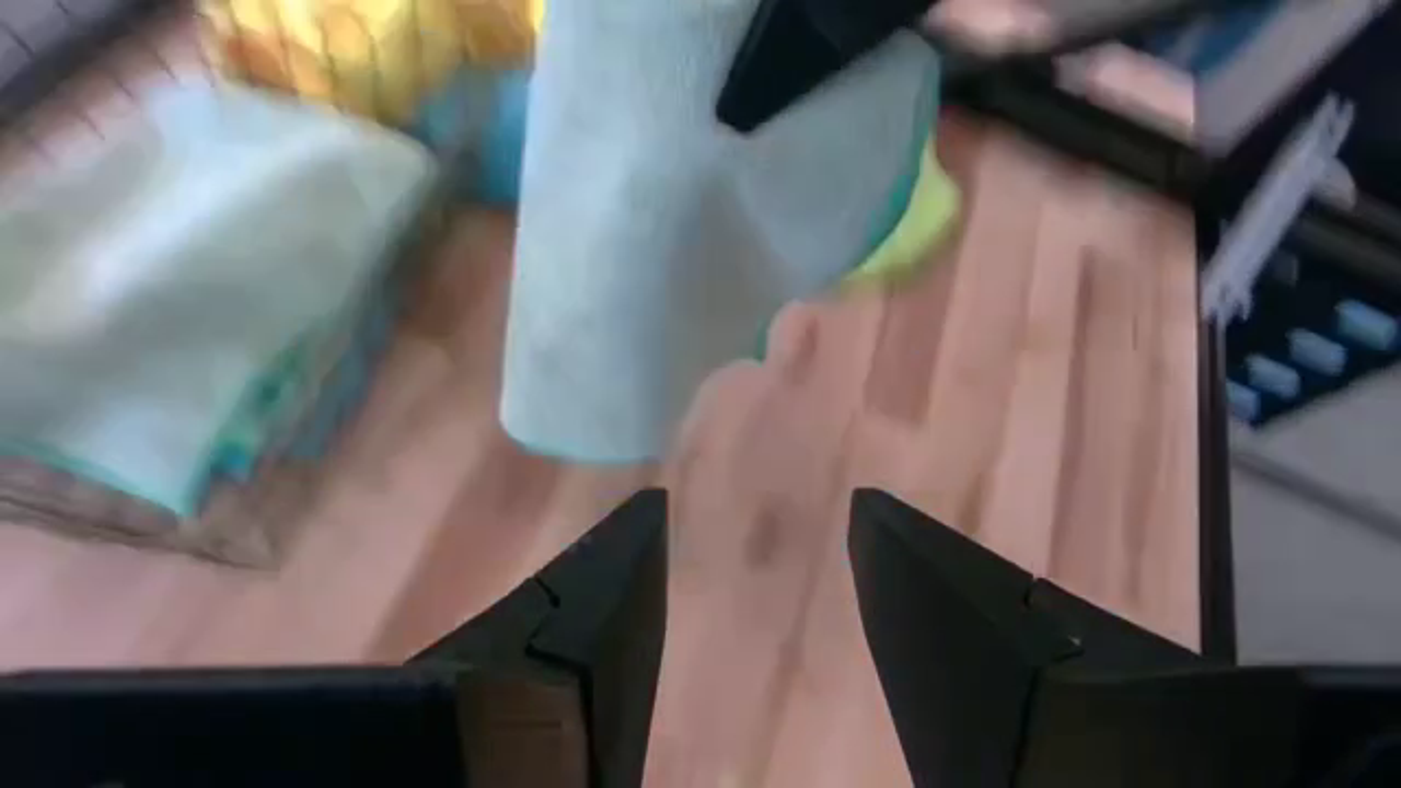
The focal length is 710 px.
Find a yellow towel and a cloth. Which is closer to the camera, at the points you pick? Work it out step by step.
Yellow towel: pixel (362, 55), depth ~ 40.1 cm
Cloth: pixel (198, 241), depth ~ 31.7 cm
Depths: 31.7 < 40.1
Answer: cloth
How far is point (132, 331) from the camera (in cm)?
30.6
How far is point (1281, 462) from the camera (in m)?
1.629
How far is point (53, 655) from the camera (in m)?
0.288
